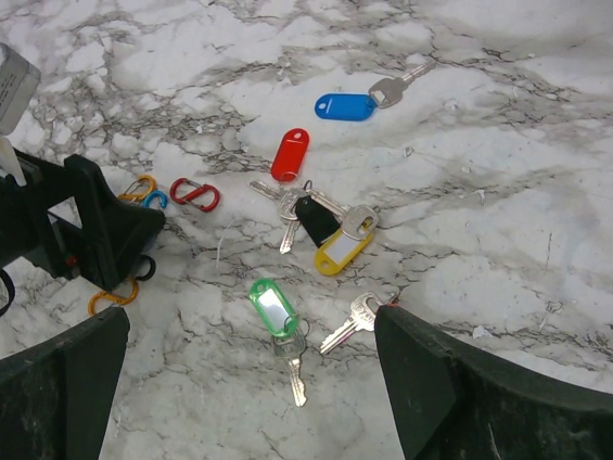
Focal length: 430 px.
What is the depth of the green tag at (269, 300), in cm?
32.6
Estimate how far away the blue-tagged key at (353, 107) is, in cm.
34.4
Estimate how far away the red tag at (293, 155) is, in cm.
36.4
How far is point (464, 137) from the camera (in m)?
0.29
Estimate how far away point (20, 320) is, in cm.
39.9
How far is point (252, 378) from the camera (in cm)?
30.0
